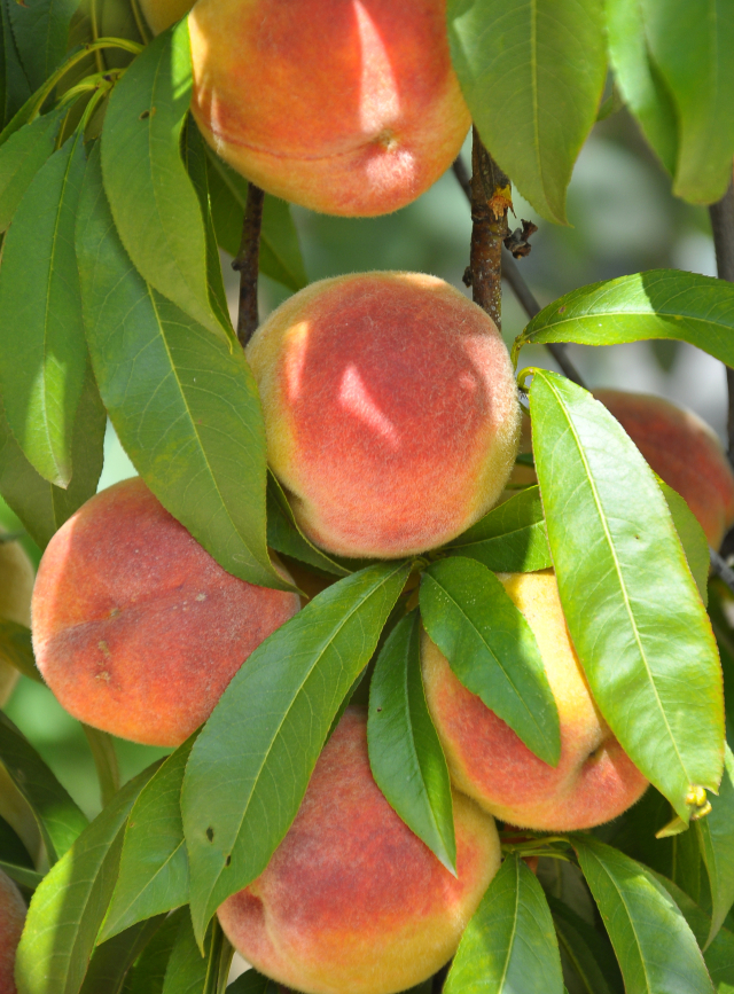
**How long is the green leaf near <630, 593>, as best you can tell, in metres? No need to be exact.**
~0.11 metres

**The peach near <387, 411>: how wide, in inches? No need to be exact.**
~3 inches

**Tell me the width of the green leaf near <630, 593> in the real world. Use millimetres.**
~31 millimetres

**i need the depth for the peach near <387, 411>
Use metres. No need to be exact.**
~0.36 metres

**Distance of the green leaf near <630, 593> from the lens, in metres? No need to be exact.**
~0.34 metres

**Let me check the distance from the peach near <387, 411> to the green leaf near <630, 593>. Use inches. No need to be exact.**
~3 inches

